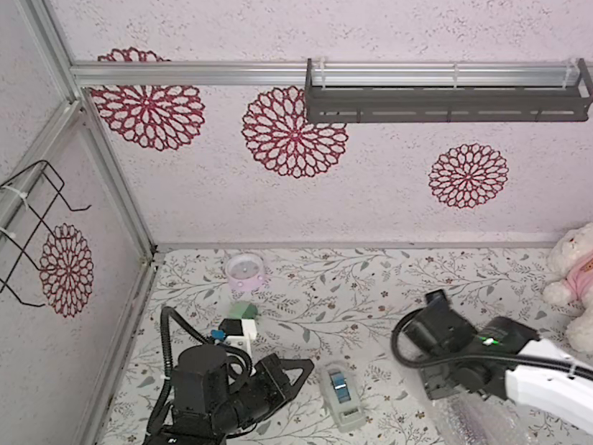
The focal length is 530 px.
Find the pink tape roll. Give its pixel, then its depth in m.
(248, 276), 1.151 m
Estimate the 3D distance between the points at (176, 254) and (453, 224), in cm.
64.5
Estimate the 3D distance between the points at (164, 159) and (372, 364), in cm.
60.0
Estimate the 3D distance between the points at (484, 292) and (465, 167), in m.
0.270
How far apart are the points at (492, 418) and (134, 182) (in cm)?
87.8
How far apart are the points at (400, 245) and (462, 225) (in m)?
0.153
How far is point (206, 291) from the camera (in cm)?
115.9
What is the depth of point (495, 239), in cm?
127.5
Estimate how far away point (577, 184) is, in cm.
115.9
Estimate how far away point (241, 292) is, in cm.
114.9
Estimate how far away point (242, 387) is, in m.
0.715
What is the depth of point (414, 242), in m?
1.272
